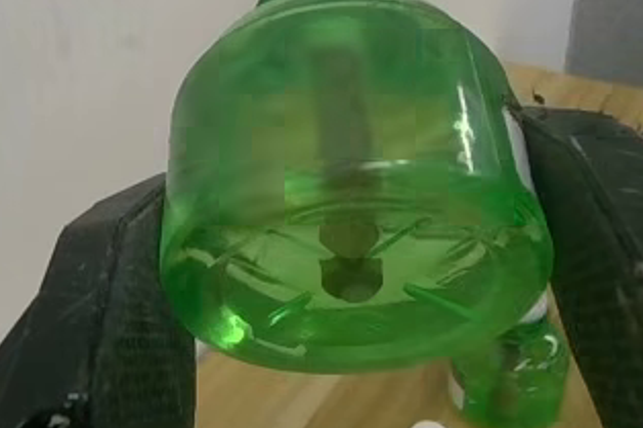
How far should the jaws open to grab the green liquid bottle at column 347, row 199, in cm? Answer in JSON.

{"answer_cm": 4.2}

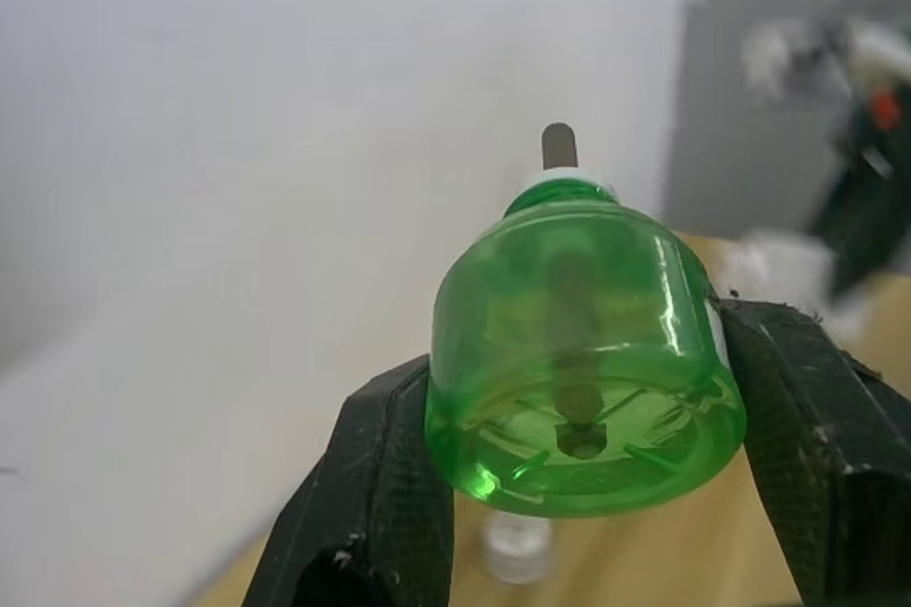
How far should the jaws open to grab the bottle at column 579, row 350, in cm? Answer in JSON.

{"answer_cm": 3.8}

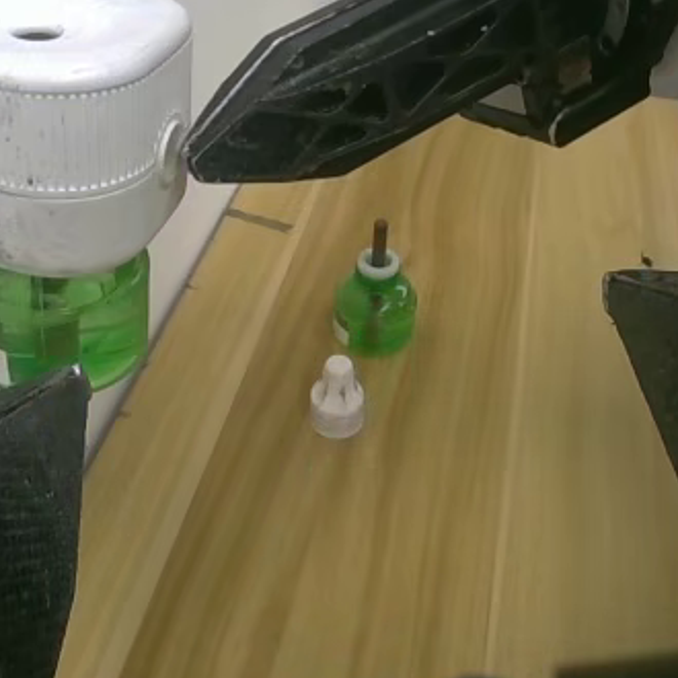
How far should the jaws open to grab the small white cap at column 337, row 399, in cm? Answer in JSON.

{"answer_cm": 2.6}

